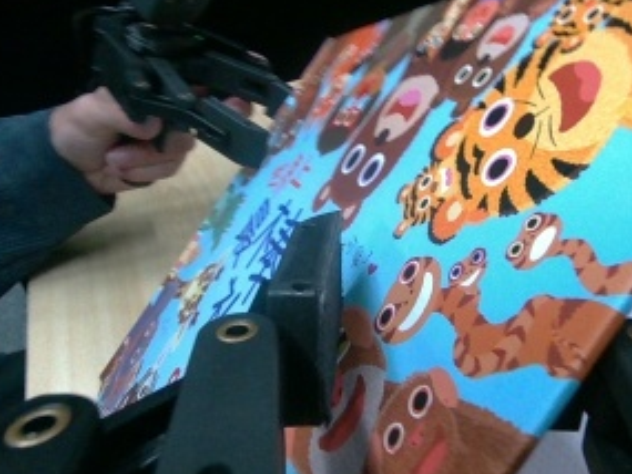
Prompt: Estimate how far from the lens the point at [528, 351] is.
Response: about 6.7 centimetres

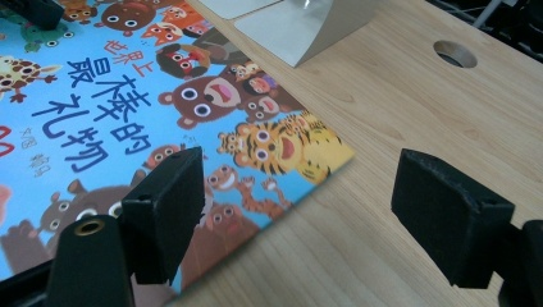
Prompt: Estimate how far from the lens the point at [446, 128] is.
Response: about 23.0 centimetres

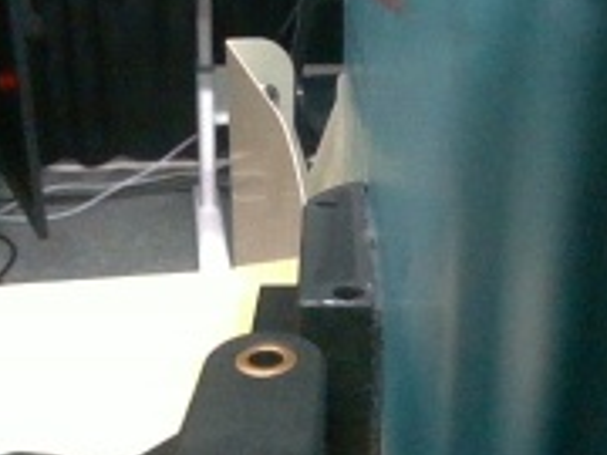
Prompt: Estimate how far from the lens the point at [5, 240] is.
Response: about 171.2 centimetres

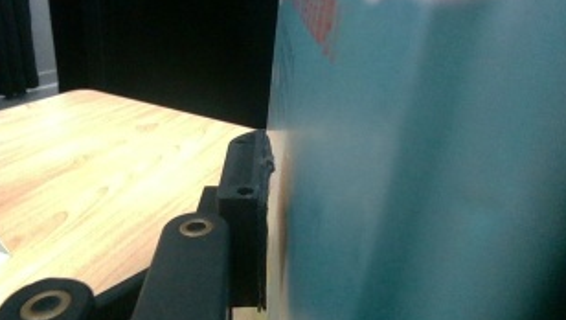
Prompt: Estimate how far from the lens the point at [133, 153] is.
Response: about 43.2 centimetres

